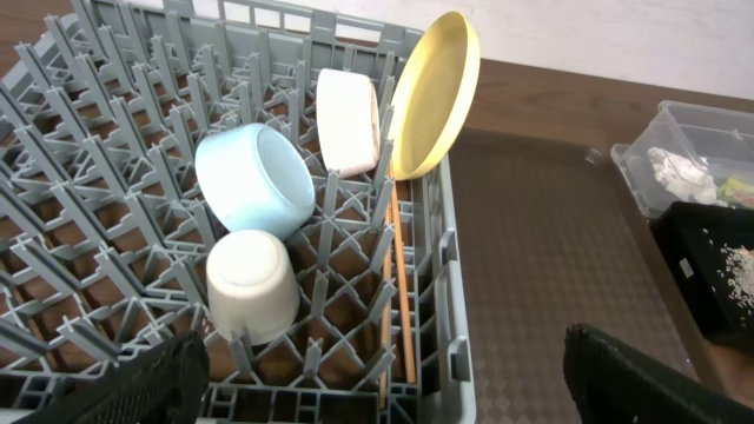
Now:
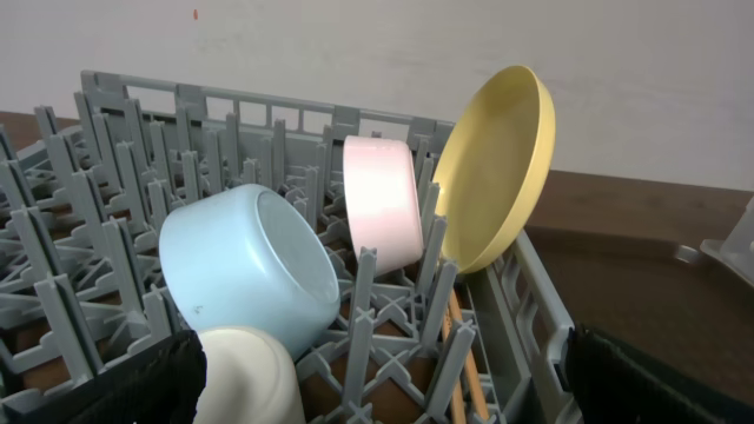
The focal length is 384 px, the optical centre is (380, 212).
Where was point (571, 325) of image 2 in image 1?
[453, 228]
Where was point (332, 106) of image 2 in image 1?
[311, 10]
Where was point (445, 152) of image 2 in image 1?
[406, 71]
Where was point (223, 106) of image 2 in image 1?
[207, 3]
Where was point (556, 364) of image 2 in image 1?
[444, 249]
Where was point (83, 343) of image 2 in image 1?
[152, 224]
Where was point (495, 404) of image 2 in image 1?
[412, 265]
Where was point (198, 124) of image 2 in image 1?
[186, 20]
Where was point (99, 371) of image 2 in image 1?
[164, 240]
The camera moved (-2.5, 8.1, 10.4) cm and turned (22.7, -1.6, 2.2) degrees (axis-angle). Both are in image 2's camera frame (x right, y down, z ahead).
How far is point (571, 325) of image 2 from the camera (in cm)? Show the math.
In image 1: (453, 228)
Lens distortion: small
Corrected for the turn = (453, 228) rotated by (-22.7, 1.6, -2.2) degrees = (476, 389)
Shift in x = 476 - 571 = -95 px
Pixels from centre = 476 - 380 = 96 px
Depth = (focal length × move right - pixels from centre × move ahead) / shift = (384 × (-2.5) - 96 × 10.4) / (-95) = (-960 - 998.4) / (-95) = -1958.4 / (-95) = 20.6 cm
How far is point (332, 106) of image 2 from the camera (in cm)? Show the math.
In image 1: (311, 10)
Lens distortion: small
Corrected for the turn = (311, 10) rotated by (-22.7, 1.6, -2.2) degrees = (325, 181)
Shift in y = 181 - 106 = 75 px
Pixels from centre = 181 - 212 = -31 px
Depth = (focal length × move down - pixels from centre × move ahead) / shift = (384 × 8.1 - (-31) × 10.4) / 75 = (3110.4 - (-322.4)) / 75 = 3432.8 / 75 = 45.8 cm
